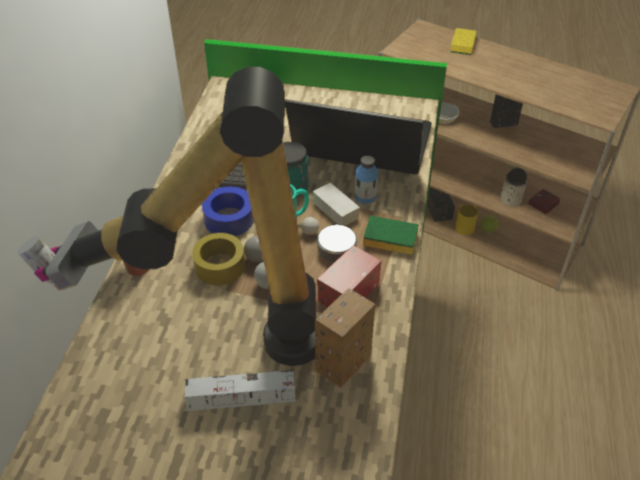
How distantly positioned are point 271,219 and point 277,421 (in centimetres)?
38.7

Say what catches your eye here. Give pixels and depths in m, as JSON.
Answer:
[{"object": "can", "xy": [335, 242], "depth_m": 1.550}, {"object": "sponge", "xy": [390, 234], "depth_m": 1.577}]

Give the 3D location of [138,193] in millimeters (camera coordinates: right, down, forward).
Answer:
(-286, -73, 1142)

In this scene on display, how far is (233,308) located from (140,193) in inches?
15.93

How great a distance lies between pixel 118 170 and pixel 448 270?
134.3cm

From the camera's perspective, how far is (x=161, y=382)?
1.343m

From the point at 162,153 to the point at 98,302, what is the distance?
0.698 m

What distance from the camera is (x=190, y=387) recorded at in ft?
4.205

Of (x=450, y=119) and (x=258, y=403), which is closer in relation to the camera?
(x=258, y=403)

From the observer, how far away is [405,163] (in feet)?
5.684

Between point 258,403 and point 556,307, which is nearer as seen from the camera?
point 258,403

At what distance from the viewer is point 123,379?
4.420 ft

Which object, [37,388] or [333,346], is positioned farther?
[37,388]

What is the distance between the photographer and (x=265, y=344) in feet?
4.500

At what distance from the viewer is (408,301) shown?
1.481m

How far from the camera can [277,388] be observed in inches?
50.41

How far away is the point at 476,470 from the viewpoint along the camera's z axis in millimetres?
2115

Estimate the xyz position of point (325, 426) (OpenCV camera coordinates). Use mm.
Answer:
(10, 329, 1279)
